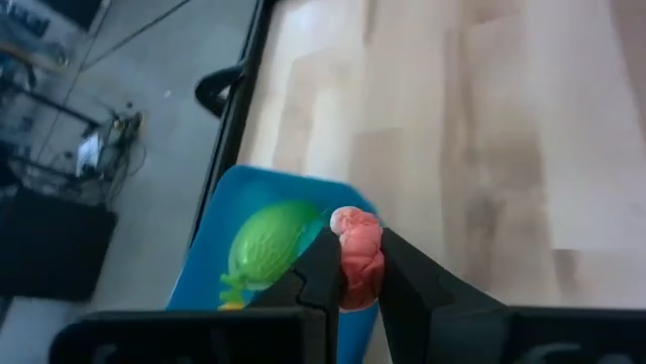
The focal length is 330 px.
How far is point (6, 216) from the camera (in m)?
1.719
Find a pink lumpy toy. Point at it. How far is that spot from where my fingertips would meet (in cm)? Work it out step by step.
Where the fingertips would meet: pixel (355, 242), depth ≈ 11.0 cm
Pink lumpy toy: pixel (358, 258), depth ≈ 9.1 cm
Ahead = object depth - fingertip depth = 9.1 - 11.0 = -1.9 cm
Right of the fingertips ≈ -0.1 cm
Down from the fingertips ≈ 0.1 cm
Distance = √(ahead² + right² + down²) = √((-1.9)² + (-0.1)² + 0.1²) = 1.9 cm
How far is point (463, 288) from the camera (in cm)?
6.5
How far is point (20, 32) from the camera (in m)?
3.484
